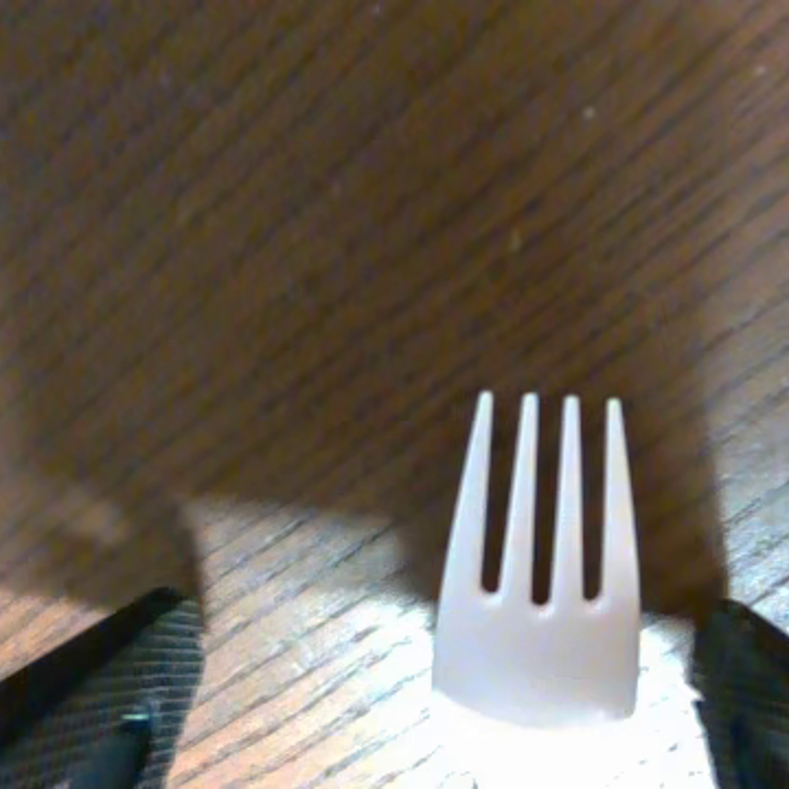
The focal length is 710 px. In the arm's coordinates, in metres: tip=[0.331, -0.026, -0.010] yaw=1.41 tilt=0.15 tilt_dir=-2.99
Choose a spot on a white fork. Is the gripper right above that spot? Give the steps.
White fork: at (533, 660)
Spot straight below the gripper: (442, 636)
Error right in the picture ≈ 0.013 m
Error up in the picture ≈ -0.003 m
Picture right, in the arm's axes = (cos(yaw), sin(yaw)) = (cos(1.41), sin(1.41)) = (0.160, 0.987)
Picture up, in the arm's axes = (-sin(yaw), cos(yaw)) = (-0.987, 0.160)
Move = error right * picture right + error up * picture up = 0.013 * (0.160, 0.987) + (-0.003) * (-0.987, 0.160) = (0.005, 0.012) m
New position = tip + move = (0.331, -0.026) + (0.005, 0.012) = (0.336, -0.014) m
Length of the move = sqrt(0.005^2 + 0.012^2) = 0.013 m
Lined up (within 0.02 m)? 0.013 < 0.02, so yes
